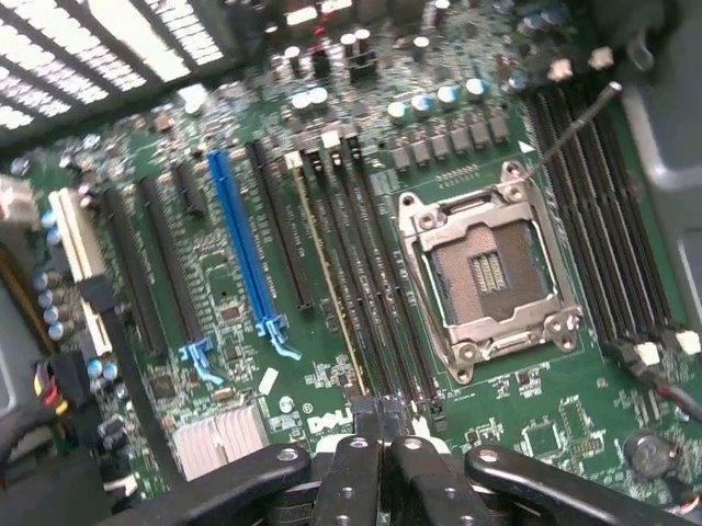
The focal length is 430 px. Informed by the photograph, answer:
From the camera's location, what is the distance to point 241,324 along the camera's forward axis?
23.0 cm

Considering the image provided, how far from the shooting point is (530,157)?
22.3 centimetres

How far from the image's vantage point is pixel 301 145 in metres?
0.226

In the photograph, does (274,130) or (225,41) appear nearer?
(225,41)

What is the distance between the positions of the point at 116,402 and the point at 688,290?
305 millimetres

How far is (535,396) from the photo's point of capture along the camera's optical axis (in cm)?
22.4

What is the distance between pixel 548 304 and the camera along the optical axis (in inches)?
8.58

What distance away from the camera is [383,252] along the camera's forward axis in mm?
222

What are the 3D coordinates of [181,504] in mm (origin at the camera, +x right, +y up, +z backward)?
(-31, -44, -79)

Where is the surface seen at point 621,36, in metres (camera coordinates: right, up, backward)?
(0.134, 0.115, -0.211)

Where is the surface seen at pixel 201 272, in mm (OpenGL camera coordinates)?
(-79, -2, -230)

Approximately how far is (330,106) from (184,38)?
7.5 centimetres

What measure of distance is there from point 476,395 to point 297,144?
16.2cm

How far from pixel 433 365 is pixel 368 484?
14.6cm

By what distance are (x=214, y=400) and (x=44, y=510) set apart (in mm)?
81

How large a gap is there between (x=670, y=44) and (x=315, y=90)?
6.38 inches

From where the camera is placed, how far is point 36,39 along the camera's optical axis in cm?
16.6

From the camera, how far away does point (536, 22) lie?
0.217m

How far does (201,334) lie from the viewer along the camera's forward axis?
0.745ft
